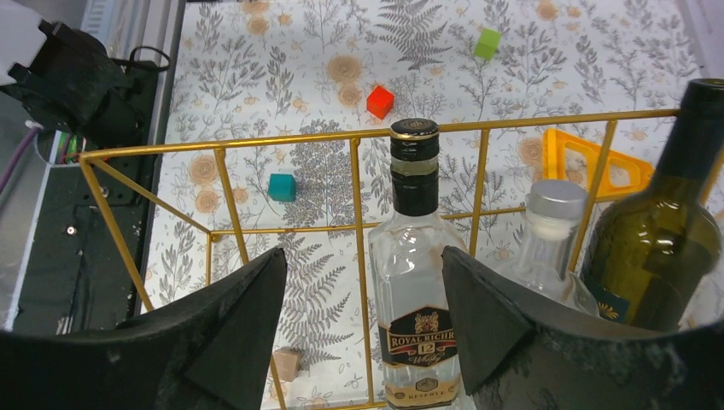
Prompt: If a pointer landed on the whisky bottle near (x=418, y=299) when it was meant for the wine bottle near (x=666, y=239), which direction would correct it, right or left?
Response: Right.

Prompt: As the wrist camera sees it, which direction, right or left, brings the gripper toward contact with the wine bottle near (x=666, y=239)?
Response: Right.

